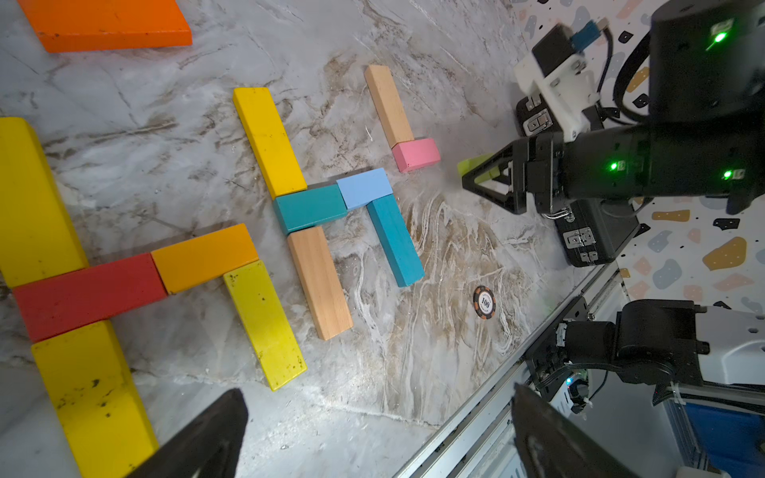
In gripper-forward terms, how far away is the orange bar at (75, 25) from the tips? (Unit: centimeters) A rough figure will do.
16 centimeters
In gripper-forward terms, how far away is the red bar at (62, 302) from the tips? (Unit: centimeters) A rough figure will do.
6 centimeters
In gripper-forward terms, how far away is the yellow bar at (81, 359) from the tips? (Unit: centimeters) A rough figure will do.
5 centimeters
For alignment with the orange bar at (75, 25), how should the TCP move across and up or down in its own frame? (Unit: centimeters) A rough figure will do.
left by 20 centimeters, up by 13 centimeters
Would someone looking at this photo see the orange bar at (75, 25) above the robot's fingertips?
yes
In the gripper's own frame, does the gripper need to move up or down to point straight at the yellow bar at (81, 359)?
down
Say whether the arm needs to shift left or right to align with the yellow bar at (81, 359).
left
